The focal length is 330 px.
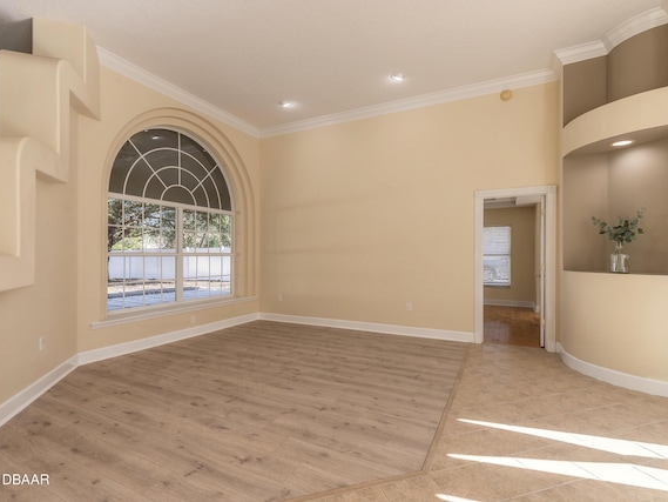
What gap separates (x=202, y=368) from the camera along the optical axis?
11.4 ft

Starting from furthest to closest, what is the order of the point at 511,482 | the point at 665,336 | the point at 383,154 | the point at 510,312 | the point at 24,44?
the point at 510,312
the point at 383,154
the point at 24,44
the point at 665,336
the point at 511,482

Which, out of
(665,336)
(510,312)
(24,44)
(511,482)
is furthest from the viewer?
(510,312)

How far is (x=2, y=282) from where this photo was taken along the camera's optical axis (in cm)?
204

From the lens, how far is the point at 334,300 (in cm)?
553

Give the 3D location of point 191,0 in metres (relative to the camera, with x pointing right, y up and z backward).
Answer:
(-1.25, 2.21, -2.94)

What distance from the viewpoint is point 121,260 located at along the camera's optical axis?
13.9 ft

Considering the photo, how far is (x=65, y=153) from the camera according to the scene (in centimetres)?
300

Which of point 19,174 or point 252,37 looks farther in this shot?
point 252,37

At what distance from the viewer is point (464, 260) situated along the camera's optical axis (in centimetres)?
460

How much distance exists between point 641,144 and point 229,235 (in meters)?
5.72

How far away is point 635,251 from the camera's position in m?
3.47

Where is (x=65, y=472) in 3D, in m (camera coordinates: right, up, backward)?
(-1.47, -1.21, -1.81)

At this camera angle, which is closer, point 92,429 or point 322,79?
point 92,429

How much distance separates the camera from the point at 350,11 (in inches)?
122

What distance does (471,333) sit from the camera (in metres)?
4.56

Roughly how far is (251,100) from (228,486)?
4.79 metres

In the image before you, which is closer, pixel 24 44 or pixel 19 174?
pixel 19 174

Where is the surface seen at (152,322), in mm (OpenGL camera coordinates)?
(-2360, -930, -4303)

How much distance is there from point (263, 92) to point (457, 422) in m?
4.55

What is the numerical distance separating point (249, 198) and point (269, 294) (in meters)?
1.80

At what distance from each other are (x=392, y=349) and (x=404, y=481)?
2.50m

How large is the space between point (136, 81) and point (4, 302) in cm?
296
